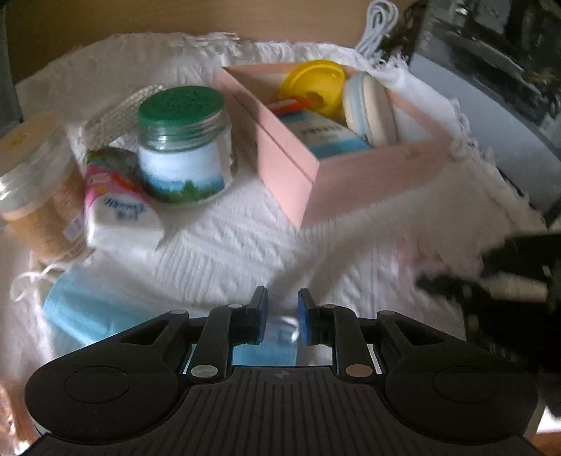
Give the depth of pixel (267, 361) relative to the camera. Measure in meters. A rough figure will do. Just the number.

0.13

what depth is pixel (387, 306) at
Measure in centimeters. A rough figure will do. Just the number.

17

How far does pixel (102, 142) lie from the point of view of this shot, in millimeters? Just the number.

156

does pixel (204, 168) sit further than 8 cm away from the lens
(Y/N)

Y

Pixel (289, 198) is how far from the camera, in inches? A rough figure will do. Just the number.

8

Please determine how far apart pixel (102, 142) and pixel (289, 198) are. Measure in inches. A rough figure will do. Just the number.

6

